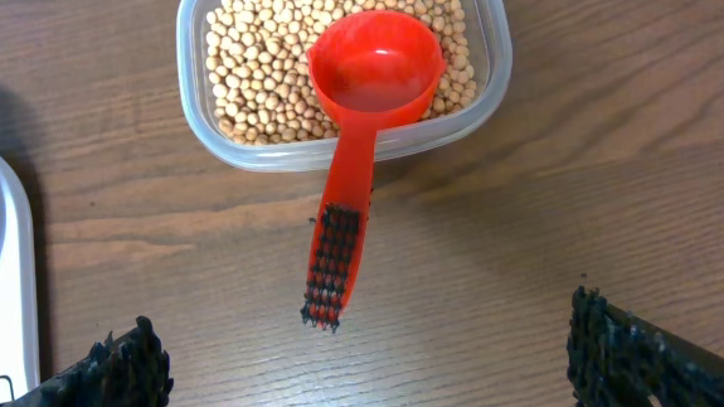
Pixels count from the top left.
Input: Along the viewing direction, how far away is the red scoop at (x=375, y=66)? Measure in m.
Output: ~0.217 m
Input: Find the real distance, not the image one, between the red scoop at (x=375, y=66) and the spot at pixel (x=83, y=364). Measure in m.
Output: ~0.184 m
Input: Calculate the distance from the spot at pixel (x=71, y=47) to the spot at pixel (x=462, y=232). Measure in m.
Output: ~0.301 m
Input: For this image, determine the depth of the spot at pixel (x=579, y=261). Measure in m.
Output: ~0.246 m
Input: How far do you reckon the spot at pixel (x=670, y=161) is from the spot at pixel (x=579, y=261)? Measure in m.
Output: ~0.085 m
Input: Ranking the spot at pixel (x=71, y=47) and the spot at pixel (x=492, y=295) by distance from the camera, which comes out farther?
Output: the spot at pixel (x=71, y=47)
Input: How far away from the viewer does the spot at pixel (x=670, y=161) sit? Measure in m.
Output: ~0.254 m
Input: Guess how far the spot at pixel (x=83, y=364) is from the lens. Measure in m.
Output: ~0.077 m
